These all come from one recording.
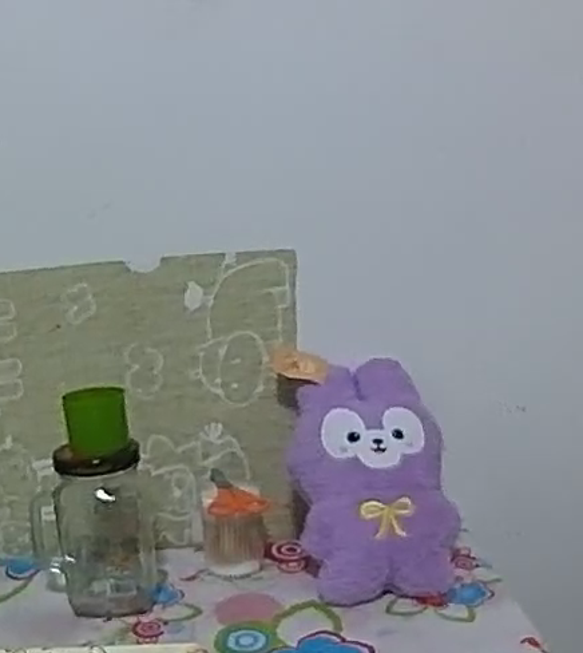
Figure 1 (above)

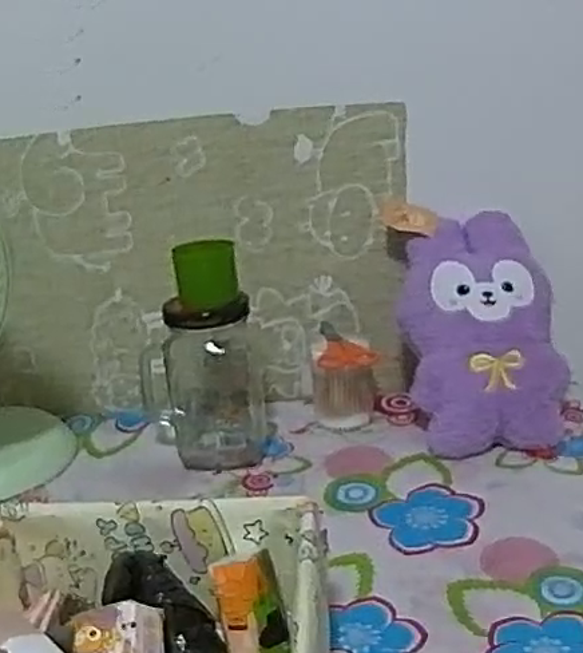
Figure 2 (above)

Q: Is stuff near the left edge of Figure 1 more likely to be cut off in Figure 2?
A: no
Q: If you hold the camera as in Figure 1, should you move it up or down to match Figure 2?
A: down
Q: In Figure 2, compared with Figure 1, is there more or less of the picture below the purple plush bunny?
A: more
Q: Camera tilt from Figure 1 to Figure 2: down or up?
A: down
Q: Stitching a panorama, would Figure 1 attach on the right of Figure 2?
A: yes
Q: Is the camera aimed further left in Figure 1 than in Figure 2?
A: no
